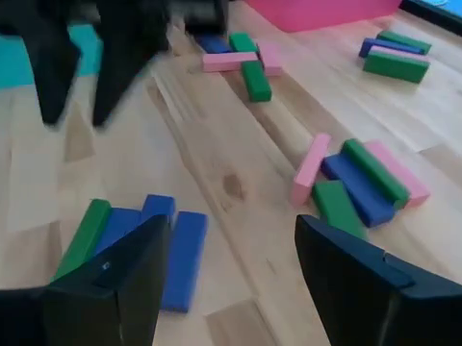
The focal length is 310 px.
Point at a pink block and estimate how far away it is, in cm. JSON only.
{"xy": [419, 192], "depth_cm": 26.2}
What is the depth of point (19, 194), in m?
0.287
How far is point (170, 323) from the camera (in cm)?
21.1
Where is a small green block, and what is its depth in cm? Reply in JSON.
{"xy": [337, 211], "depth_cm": 25.5}
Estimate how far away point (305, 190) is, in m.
0.269
